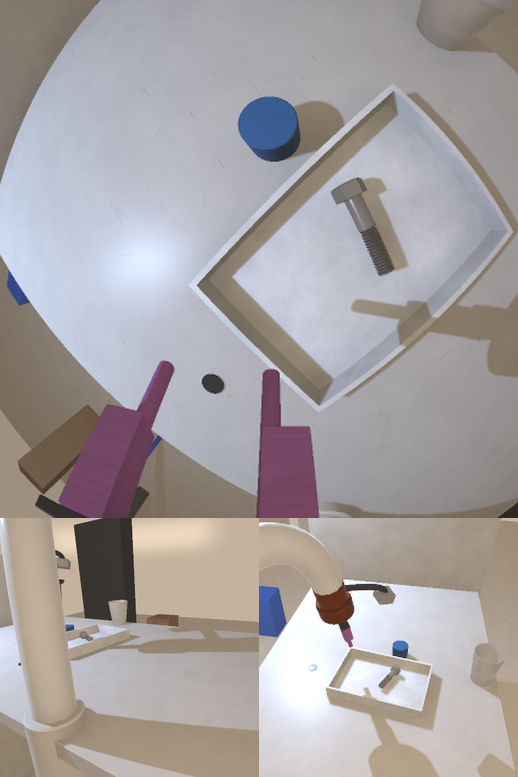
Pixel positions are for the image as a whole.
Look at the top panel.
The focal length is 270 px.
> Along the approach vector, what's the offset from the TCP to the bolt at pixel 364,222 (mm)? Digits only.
92
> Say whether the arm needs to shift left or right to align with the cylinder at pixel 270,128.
right
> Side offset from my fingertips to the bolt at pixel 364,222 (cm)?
right by 10.1
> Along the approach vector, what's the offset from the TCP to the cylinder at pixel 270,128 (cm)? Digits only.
10.3
